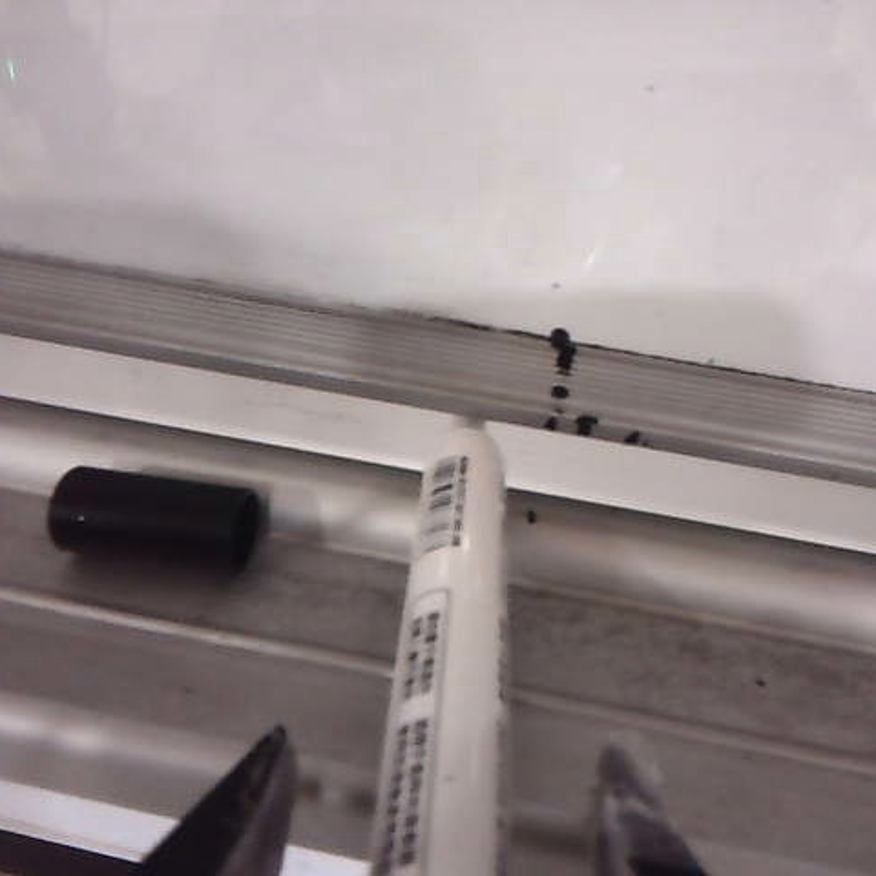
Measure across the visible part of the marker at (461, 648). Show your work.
True size: about 1.4 cm
Edge pixels: (398, 647), (503, 650)
Apparent size = sqrt((503 - 398)^2 + (650 - 647)^2) = 105 px
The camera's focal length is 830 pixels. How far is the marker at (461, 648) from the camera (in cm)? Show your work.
Depth = focal length * true size / apparent size = 830 * 1.4 / 105 = 11.1 cm
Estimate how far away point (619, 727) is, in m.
0.127
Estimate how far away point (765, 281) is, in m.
0.134
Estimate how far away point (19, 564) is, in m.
0.143
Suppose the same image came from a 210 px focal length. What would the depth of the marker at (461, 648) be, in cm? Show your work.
Depth = focal length * true size / apparent size = 210 * 1.4 / 105 = 2.8 cm
